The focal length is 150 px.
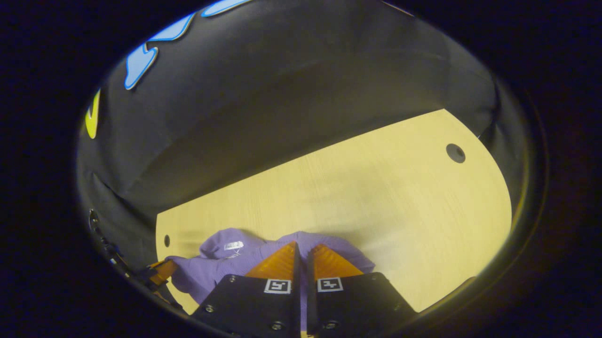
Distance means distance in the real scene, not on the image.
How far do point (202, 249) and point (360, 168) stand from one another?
14.78 inches

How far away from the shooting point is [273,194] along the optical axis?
310 millimetres

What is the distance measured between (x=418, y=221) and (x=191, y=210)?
22.25 inches

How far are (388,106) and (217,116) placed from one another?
0.350 meters

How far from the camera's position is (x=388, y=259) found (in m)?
0.166

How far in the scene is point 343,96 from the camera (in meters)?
0.237

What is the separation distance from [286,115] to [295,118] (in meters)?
0.019

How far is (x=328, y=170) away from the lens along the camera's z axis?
30.2 centimetres

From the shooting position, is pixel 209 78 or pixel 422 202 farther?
pixel 422 202

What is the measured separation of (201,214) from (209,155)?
0.199m

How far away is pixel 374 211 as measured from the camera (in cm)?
22.4

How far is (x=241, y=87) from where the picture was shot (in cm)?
18.3

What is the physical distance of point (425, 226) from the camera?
0.170 metres

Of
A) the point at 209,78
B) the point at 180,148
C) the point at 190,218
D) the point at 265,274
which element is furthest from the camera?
the point at 190,218

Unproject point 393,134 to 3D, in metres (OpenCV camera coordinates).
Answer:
(0.216, -0.102, 0.297)

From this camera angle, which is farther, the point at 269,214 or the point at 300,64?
the point at 269,214

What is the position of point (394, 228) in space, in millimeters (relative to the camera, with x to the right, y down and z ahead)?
(147, 101, 193)

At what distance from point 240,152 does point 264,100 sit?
5.63 inches

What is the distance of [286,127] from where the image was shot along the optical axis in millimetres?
279

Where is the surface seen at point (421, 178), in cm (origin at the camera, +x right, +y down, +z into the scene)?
(22.5, 1.2, 21.9)

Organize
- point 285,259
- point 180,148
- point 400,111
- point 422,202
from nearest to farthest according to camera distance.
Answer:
1. point 285,259
2. point 422,202
3. point 180,148
4. point 400,111

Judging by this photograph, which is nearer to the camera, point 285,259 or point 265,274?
point 265,274

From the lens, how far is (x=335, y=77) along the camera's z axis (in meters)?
0.198
